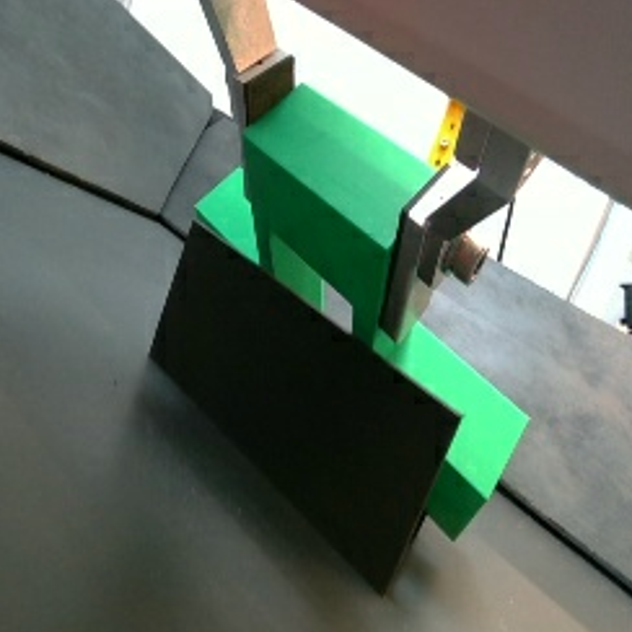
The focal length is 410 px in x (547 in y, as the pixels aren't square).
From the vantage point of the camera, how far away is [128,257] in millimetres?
283

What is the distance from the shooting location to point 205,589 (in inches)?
3.52

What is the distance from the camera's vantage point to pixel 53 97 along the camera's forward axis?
381mm

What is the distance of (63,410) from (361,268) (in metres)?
0.11

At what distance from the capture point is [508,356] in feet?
1.26

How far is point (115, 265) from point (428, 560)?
219mm

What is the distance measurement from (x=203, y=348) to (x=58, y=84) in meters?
0.36

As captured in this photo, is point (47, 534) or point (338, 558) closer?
point (47, 534)

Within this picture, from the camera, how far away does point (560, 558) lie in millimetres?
265

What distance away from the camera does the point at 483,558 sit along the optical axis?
0.633 ft

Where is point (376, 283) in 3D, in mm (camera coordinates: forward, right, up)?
(164, 24, 10)

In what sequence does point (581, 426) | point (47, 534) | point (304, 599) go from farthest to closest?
point (581, 426) → point (304, 599) → point (47, 534)

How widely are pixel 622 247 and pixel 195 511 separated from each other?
1.775ft

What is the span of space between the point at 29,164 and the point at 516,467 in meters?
0.47

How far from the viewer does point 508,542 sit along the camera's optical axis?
23.4 cm

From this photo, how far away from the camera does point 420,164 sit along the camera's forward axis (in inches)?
6.73

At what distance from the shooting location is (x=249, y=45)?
0.18 metres

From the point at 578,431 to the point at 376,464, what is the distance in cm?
29.5

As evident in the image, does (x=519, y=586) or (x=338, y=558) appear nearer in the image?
(x=338, y=558)

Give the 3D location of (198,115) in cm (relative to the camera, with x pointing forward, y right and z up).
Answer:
(59.4, -17.4, 22.2)

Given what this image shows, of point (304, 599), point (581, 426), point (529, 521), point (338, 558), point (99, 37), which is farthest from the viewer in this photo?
point (99, 37)

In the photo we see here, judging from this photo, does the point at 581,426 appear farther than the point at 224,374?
Yes

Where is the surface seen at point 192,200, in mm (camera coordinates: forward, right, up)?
(509, -156, 109)
